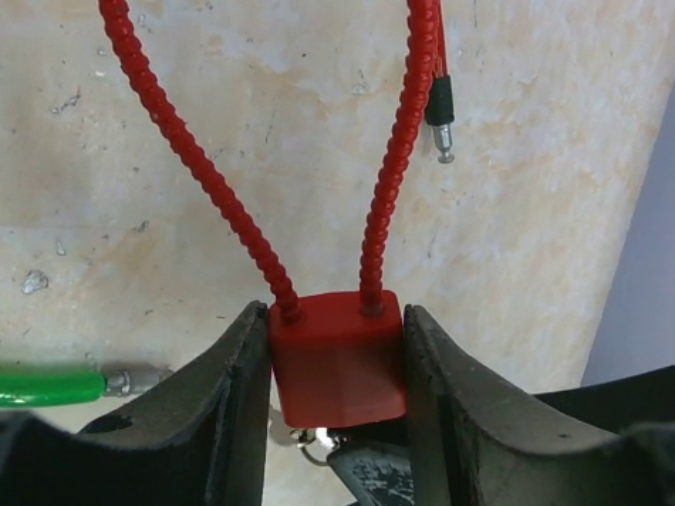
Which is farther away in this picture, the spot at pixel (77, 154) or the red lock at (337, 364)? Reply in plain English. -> That would be the spot at pixel (77, 154).
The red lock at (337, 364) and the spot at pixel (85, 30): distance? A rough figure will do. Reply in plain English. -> ~143 mm
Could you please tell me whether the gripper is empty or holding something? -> The gripper is closed around an object and is not empty.
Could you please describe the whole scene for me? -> A black two-fingered gripper is holding a red block with two ribbed red cords coming out of its top, above a pale, stained and scuffed surface. A green item with a metal end lies on the left, and a thin red cord with a dark sleeve and a metal tip is near the top. Some black and shiny metal parts can be seen near the bottom.
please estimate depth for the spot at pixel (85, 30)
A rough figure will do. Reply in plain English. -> That's 186 mm.
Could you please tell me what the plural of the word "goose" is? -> Geese
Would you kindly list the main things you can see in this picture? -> Gripper fingers, red block with ribbed cords, green item with metal end, metal-tipped red cord, pale surface
